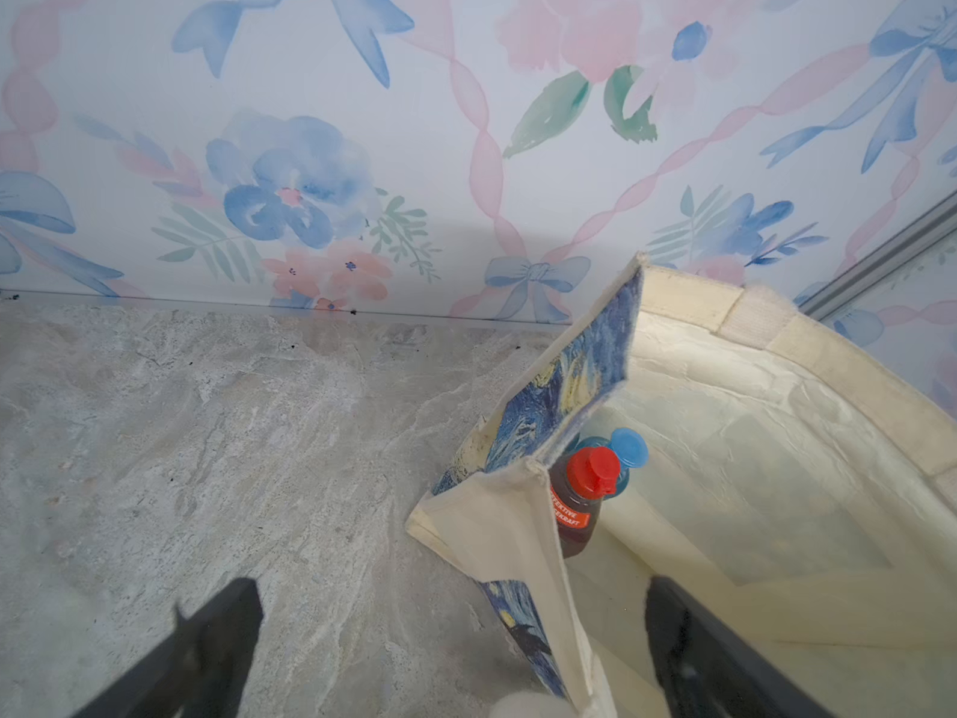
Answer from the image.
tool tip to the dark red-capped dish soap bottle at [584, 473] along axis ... 14 cm.
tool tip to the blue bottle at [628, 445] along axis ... 19 cm.
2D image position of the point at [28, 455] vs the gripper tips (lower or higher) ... Higher.
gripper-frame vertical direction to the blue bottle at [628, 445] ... Down.
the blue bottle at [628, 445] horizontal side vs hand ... Right.
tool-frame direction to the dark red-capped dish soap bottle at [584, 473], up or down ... Down.
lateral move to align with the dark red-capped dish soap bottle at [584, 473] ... 8 cm to the right.
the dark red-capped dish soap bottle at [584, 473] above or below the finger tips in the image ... Above.
